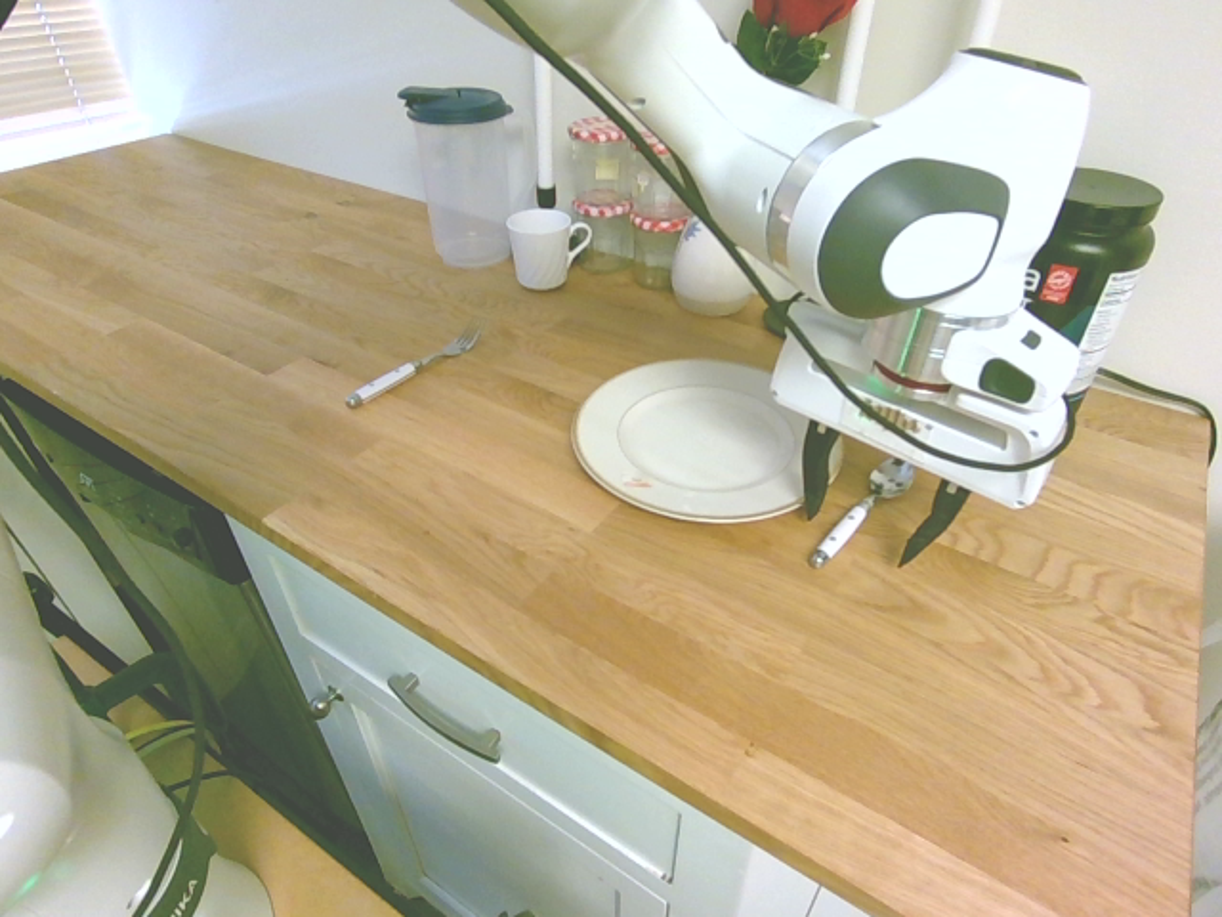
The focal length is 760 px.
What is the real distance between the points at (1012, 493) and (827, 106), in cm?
26.8
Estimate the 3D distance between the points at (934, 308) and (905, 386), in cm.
6.1
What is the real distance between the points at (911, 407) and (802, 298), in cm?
10.9
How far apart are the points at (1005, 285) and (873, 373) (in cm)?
10.6
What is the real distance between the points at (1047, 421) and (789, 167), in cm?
21.8
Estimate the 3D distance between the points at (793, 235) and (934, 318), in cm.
11.6
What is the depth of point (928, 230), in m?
0.365
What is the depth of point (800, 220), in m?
0.383
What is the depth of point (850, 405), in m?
0.540
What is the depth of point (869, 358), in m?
0.513
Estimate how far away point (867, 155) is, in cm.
36.3
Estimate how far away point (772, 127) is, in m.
0.415
